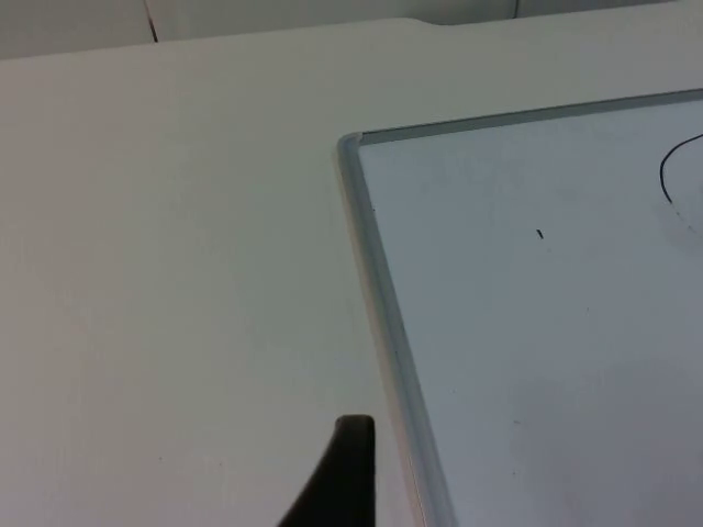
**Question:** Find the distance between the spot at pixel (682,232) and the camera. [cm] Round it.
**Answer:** It's 52 centimeters away.

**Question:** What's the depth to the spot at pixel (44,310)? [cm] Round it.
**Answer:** That's 48 centimeters.

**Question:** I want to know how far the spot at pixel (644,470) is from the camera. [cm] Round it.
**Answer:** I'd say 39 centimeters.

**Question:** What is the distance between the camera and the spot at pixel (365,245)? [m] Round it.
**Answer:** Approximately 0.51 meters.

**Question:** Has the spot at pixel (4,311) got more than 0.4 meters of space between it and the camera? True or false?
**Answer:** True

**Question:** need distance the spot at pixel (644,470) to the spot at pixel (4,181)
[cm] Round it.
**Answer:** 53 centimeters

